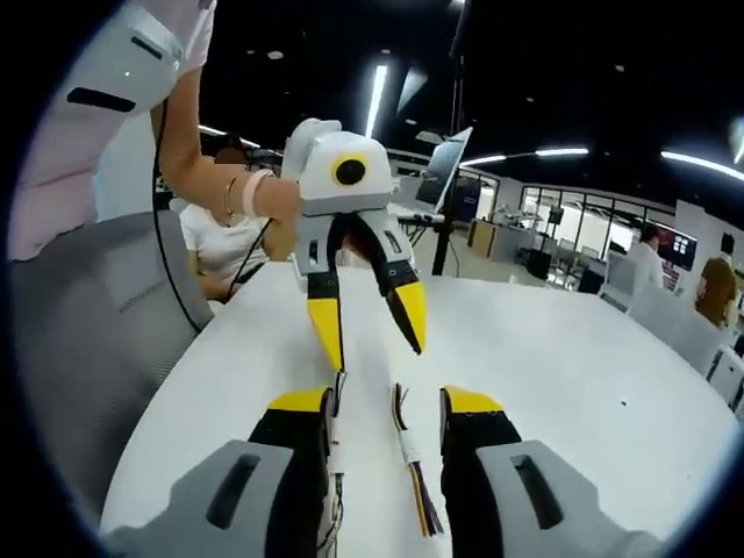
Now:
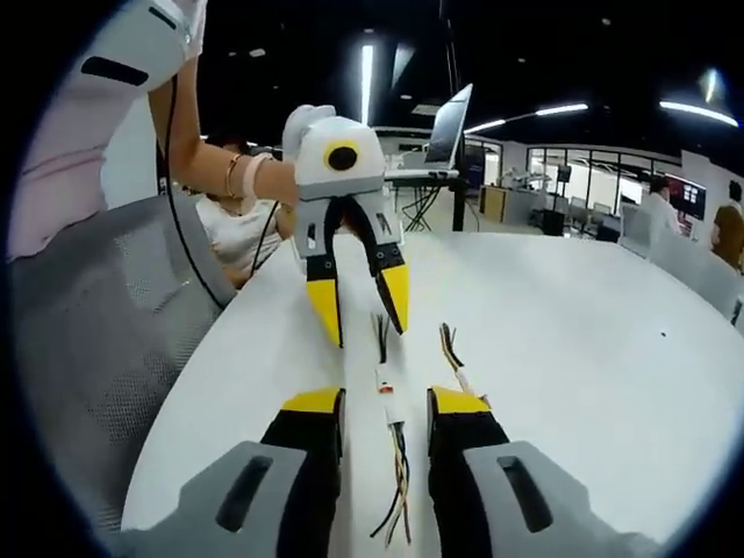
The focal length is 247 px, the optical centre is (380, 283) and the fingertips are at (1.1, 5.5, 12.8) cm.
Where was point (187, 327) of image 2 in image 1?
[164, 347]
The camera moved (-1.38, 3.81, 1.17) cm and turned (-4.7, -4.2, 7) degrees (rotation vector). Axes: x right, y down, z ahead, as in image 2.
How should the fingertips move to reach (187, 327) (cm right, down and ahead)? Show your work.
Match in image 1: (164, 347)
Lens distortion: too large to triangulate
Estimated depth ≈ 20.8 cm
Right of the camera ≈ -21.3 cm
Down from the camera ≈ 4.8 cm
From the fingertips = (right, down, depth) − fingertips = (-21.3, 4.8, 20.8) − (1.1, 5.5, 12.8) = (-22.4, -0.7, 8.0) cm
Between the fingers? no
